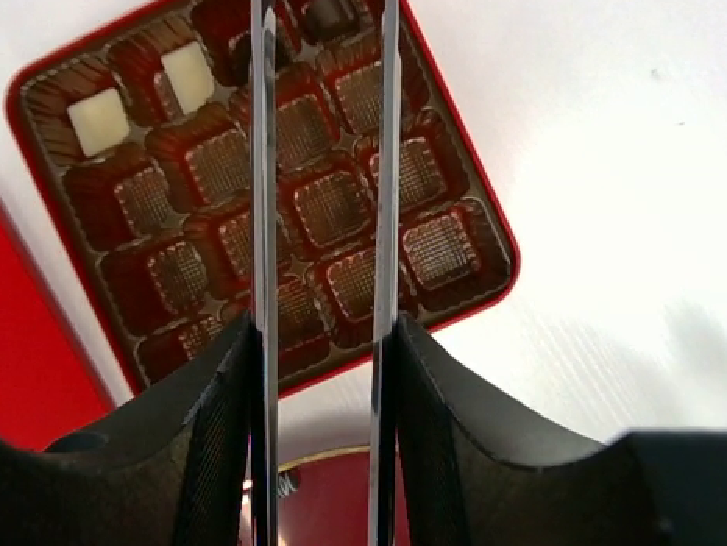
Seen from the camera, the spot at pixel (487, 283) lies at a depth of 28.6 centimeters.
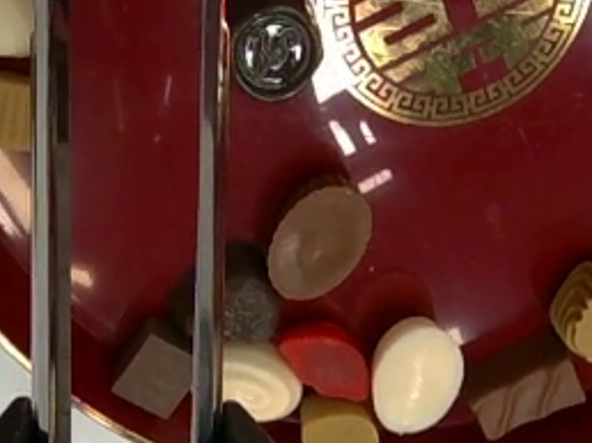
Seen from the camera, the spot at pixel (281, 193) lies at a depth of 26.2 centimeters.
